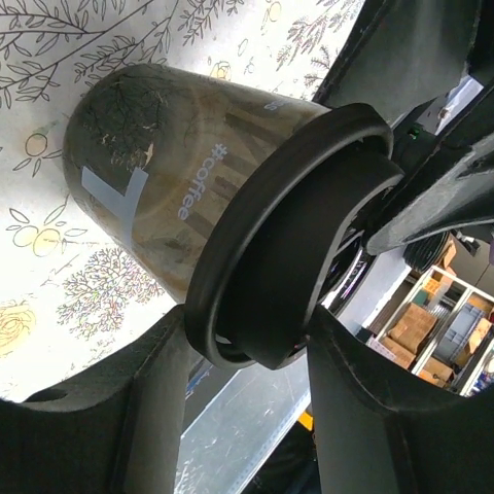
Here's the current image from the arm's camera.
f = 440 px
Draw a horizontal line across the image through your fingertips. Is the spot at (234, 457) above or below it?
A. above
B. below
B
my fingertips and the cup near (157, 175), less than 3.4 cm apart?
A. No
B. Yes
A
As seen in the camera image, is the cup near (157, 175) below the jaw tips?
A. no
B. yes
A
